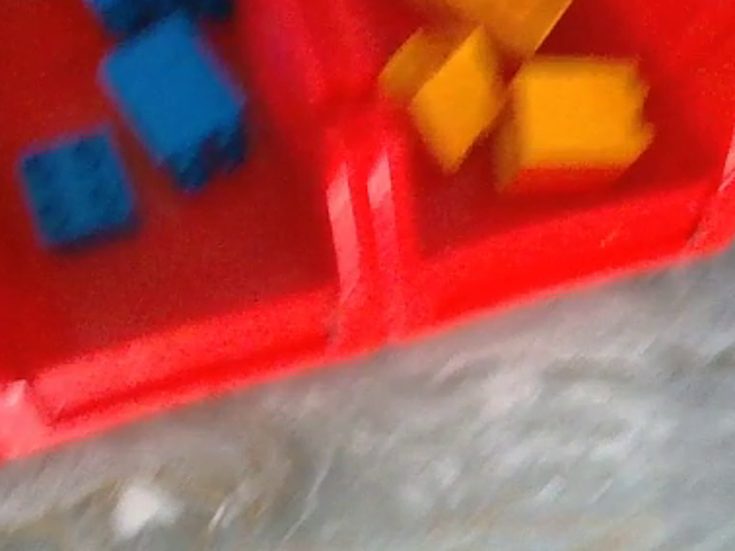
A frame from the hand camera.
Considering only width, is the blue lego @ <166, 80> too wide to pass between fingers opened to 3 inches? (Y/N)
N
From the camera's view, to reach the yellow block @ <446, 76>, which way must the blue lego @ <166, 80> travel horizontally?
right
